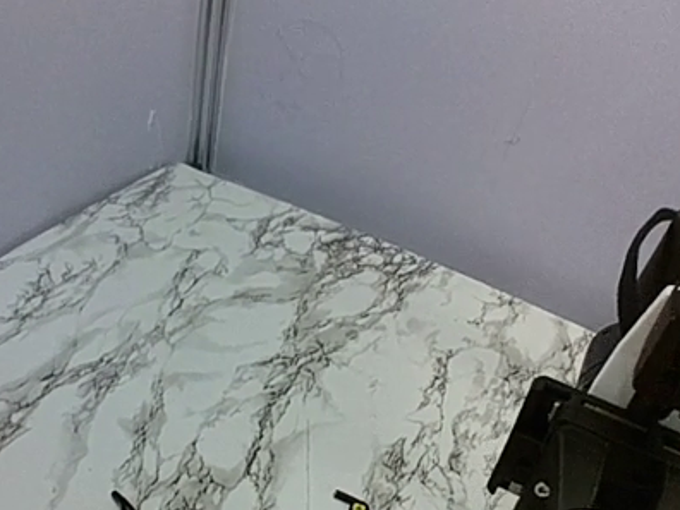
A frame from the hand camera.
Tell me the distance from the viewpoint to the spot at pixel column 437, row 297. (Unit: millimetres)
approximately 686 mm
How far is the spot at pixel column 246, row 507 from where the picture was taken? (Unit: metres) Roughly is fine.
approximately 0.41 m
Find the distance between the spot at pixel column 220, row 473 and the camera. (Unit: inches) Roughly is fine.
approximately 17 in
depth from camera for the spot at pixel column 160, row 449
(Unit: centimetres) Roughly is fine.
approximately 43 cm
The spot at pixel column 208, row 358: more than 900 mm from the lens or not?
nope
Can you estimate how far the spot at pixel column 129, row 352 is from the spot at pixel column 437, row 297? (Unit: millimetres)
approximately 359 mm
